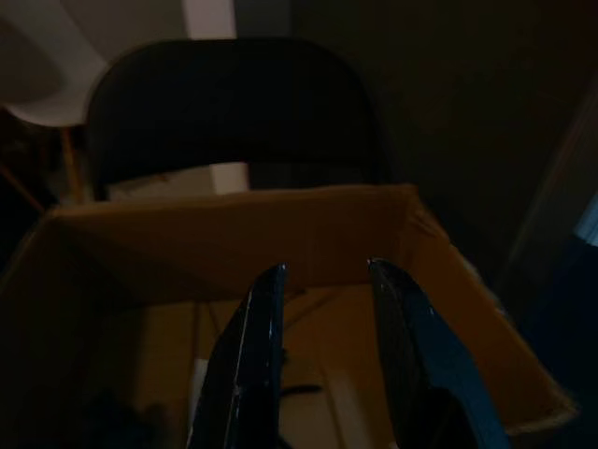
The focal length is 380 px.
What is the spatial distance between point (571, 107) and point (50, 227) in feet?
1.983

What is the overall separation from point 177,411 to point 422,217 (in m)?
0.362

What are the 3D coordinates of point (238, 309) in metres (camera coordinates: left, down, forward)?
(0.013, 0.020, 0.083)

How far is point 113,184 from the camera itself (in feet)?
1.751

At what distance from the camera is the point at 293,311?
0.534 meters

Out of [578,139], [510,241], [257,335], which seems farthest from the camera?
[510,241]

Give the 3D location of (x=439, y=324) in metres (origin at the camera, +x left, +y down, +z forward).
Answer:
(-0.029, 0.021, 0.077)

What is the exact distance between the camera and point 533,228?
1.694 feet

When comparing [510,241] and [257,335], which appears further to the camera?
[510,241]

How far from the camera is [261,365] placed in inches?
2.72

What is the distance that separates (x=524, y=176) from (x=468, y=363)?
0.510 metres

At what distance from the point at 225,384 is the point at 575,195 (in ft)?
1.759

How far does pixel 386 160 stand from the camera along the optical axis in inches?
24.01

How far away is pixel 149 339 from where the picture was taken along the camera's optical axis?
495 mm

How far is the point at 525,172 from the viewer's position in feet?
1.618

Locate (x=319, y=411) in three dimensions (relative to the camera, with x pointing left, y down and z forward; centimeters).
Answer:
(-2.3, 21.5, 42.7)

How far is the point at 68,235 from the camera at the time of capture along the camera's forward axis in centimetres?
44.8

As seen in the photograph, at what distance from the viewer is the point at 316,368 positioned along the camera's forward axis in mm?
468

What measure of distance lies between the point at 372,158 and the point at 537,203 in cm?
22.9

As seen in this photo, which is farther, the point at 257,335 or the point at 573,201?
the point at 573,201

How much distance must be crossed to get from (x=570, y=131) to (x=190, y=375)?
1.748 ft

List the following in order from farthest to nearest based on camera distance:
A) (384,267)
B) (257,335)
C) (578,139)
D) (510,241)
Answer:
1. (510,241)
2. (578,139)
3. (384,267)
4. (257,335)
